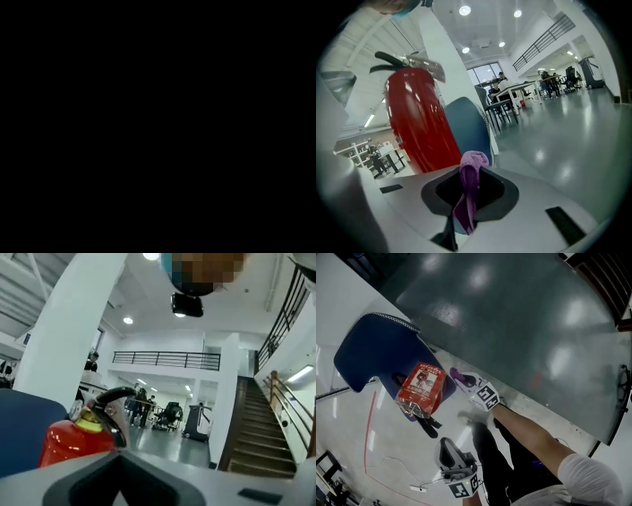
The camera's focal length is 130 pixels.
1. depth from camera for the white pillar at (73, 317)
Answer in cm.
The range from the camera to the white pillar at (73, 317) is 49.2 cm.
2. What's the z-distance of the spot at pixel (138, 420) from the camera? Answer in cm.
The spot at pixel (138, 420) is at a depth of 391.8 cm.
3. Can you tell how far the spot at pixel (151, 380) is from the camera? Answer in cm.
The photo places the spot at pixel (151, 380) at a depth of 693.8 cm.
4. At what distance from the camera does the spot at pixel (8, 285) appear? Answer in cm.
The spot at pixel (8, 285) has a depth from the camera of 43.2 cm.
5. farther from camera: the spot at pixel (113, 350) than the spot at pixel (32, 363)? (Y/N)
Y
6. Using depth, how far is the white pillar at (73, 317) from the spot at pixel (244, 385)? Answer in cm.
The white pillar at (73, 317) and the spot at pixel (244, 385) are 209.5 cm apart.
